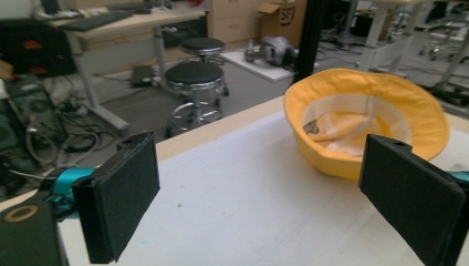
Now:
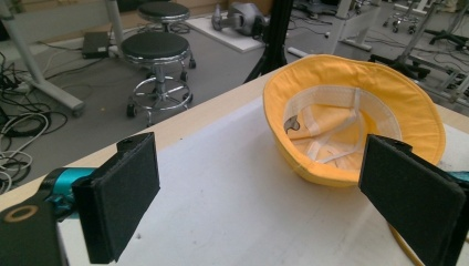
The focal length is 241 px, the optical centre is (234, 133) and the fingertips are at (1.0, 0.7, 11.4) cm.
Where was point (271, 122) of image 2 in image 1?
[291, 120]
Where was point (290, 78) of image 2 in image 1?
[309, 87]
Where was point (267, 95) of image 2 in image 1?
[287, 100]
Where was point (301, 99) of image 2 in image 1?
[319, 105]
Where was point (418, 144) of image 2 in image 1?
[424, 140]
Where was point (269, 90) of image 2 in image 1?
[289, 96]
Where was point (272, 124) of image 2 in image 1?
[292, 122]
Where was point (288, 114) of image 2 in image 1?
[307, 118]
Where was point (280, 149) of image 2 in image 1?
[300, 146]
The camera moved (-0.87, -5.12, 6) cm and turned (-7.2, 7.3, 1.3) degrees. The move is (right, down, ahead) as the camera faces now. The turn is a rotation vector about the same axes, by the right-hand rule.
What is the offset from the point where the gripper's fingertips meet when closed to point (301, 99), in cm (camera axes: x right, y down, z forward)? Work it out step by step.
In image 1: (319, 105)
Lens distortion: small
Without the rotation = (319, 105) rotated by (7.2, -7.3, -1.3) degrees = (286, 74)
Disparity in y = 74 - 99 = -25 px
Pixels from centre = 74 - 133 = -59 px
Depth = (focal length × move down - pixels from centre × move ahead) / disparity = (241 × (-5.12) - (-59) × 6) / (-25) = (-1233.92 - (-354)) / (-25) = -879.92 / (-25) = 35.2 cm
Right of the camera = (x - centre x) × depth / focal length = (301 - 234) × 35.2 / 241 = 9.8 cm
Down from the camera = (y - centre y) × depth / focal length = (99 - 133) × 35.2 / 241 = -5.0 cm
From the fingertips = (right, down, depth) - fingertips = (9.8, -5.0, 35.2) - (1.0, 0.7, 11.4) = (8.8, -5.7, 23.8) cm
Between the fingers? no
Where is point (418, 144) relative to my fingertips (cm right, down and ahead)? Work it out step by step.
In image 1: (424, 140)
Lens distortion: small
Without the rotation = (424, 140) rotated by (7.2, -7.3, -1.3) degrees = (379, 107)
Disparity in x = 379 - 418 = -39 px
Pixels from centre = 379 - 234 = 145 px
Depth = (focal length × move right - pixels from centre × move ahead) / disparity = (241 × (-0.87) - 145 × 6) / (-39) = (-209.67 - 870) / (-39) = -1079.67 / (-39) = 27.7 cm
Right of the camera ≈ 21.4 cm
Down from the camera ≈ 1.3 cm
From the fingertips = (right, down, depth) - fingertips = (21.4, 1.3, 27.7) - (1.0, 0.7, 11.4) = (20.4, 0.6, 16.3) cm
Between the fingers? no
